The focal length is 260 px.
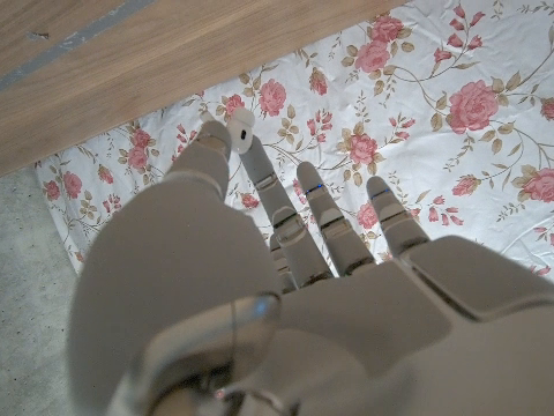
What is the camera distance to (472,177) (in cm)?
47.3

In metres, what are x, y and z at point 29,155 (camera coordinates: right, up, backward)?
(-0.585, 0.113, -0.631)

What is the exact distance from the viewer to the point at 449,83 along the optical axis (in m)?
0.461

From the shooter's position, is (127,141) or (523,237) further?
(127,141)

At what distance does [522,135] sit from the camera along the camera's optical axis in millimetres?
443

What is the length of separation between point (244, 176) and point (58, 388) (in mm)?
812

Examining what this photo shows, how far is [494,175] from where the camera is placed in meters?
0.463

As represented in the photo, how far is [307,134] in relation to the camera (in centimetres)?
54.1

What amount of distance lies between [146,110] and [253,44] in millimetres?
290

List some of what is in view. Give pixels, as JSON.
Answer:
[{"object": "small white earbud", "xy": [239, 125]}]

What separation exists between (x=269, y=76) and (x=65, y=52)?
33.0 centimetres

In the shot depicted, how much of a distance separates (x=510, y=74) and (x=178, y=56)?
559 millimetres

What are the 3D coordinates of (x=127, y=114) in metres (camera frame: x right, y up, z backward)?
(-0.323, 0.185, -0.573)

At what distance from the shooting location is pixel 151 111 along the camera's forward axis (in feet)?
1.972

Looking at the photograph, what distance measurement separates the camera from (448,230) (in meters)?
0.500

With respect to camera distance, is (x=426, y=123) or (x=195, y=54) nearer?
(x=195, y=54)

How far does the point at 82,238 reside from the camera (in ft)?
2.448

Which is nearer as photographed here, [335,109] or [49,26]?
[49,26]
